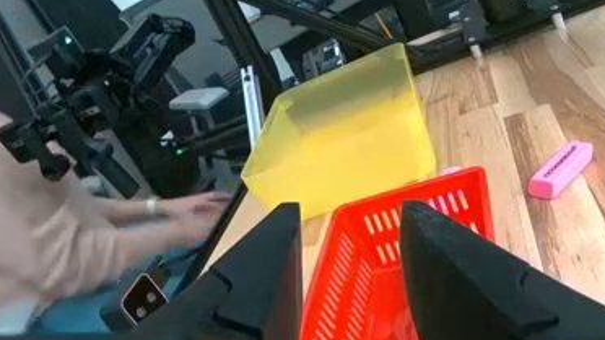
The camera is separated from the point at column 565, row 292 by 7 cm.
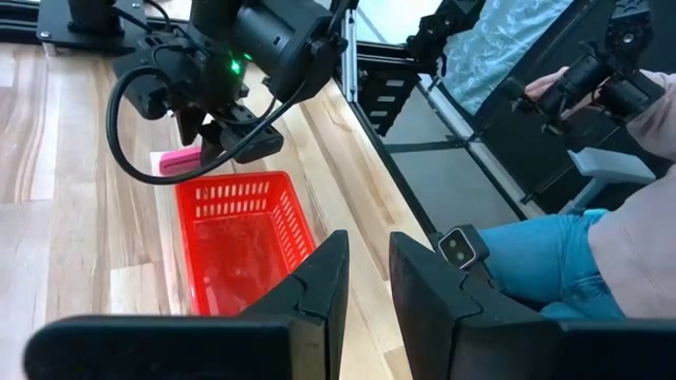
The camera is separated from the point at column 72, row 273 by 30 cm.
